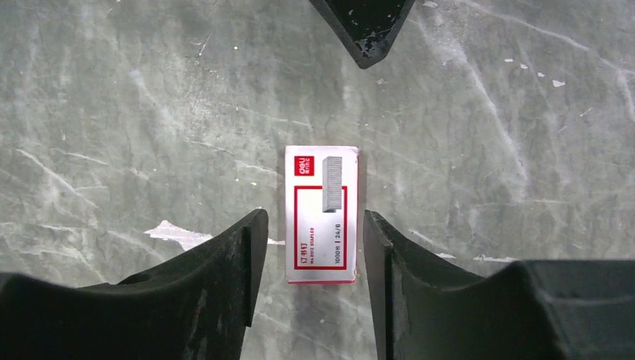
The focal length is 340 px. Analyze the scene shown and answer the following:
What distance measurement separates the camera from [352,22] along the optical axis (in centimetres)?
12.2

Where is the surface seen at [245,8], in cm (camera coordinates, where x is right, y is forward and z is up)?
(-3.9, 17.9, 9.2)

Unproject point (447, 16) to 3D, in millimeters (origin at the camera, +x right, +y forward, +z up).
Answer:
(70, 177, 88)

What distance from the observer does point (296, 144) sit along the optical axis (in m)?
0.18

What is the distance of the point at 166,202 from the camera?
7.39 inches

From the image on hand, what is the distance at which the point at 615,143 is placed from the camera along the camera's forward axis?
0.18m

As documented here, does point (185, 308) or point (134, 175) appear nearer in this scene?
point (185, 308)

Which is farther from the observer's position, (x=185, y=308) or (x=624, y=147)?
(x=624, y=147)

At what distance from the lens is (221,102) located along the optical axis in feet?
0.60

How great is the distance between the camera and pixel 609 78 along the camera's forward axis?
0.18 metres

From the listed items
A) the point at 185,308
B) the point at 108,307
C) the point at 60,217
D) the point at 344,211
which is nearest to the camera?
the point at 108,307

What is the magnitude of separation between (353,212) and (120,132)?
13.4 centimetres

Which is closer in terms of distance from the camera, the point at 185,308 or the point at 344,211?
the point at 185,308

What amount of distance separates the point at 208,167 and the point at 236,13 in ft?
0.28

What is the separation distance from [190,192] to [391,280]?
13.9 cm

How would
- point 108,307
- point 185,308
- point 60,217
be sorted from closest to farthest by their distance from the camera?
point 108,307, point 185,308, point 60,217

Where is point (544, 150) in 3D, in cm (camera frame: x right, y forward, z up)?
(12.6, 18.1, 1.7)

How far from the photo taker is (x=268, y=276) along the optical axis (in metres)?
0.19

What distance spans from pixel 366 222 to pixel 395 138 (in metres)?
0.07

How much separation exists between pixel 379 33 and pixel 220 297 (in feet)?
0.35

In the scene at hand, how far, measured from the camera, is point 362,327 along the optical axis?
191mm

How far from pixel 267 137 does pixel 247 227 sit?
0.07 m

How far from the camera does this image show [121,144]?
0.19 meters
